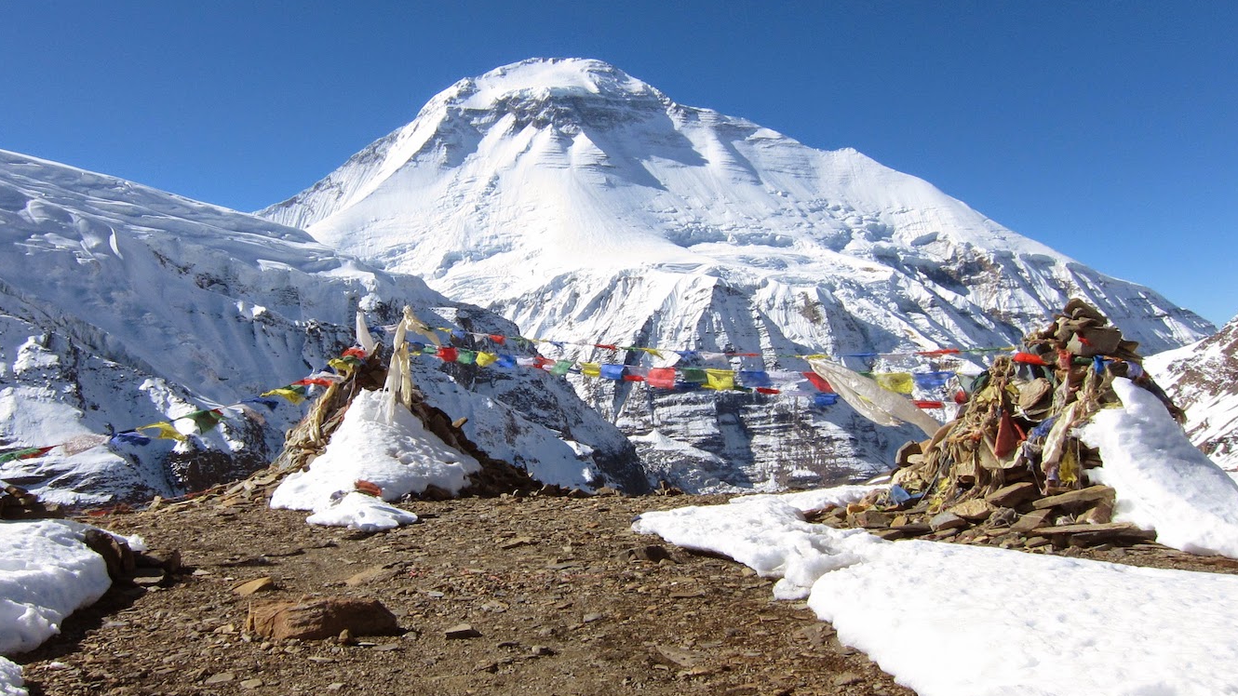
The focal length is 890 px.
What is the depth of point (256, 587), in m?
7.070
